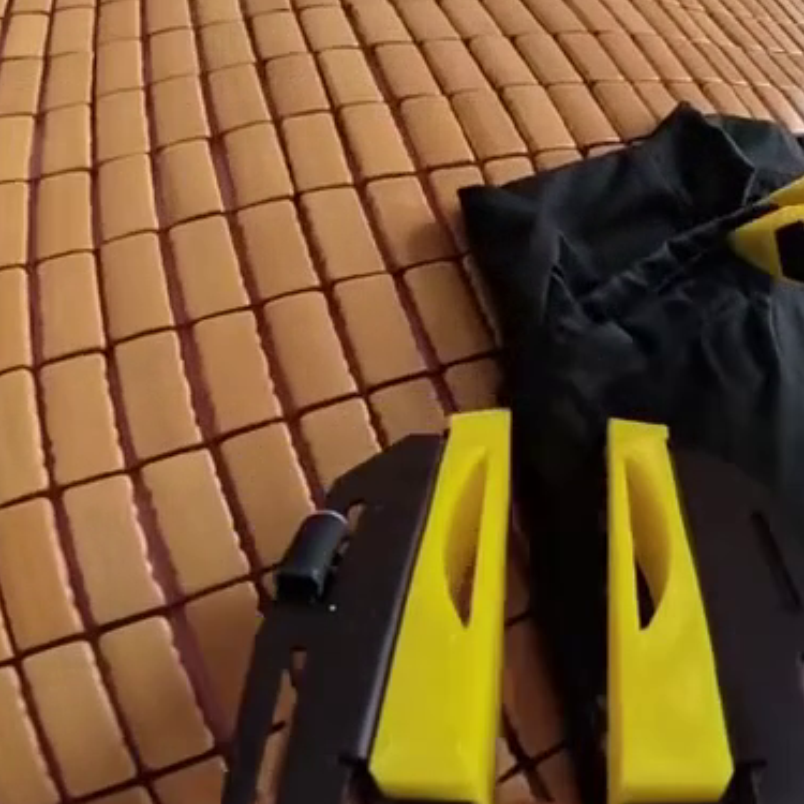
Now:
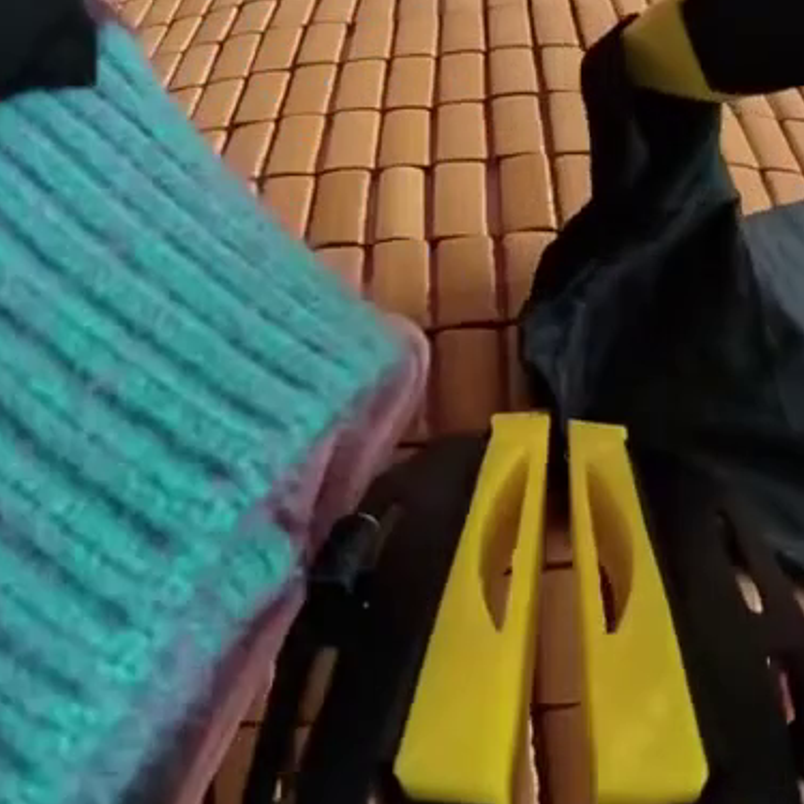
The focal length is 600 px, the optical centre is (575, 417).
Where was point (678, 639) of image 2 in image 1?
moved
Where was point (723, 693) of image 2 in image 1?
on the gripper
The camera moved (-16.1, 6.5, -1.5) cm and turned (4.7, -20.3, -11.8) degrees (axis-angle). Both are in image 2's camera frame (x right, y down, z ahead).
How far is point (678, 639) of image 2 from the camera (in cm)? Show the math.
Match in image 1: it moved, so can't triangulate
Depth ≈ 7.7 cm
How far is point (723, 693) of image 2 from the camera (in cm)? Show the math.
Match in image 1: it moves with the camera, so can't triangulate
Depth ≈ 7.0 cm
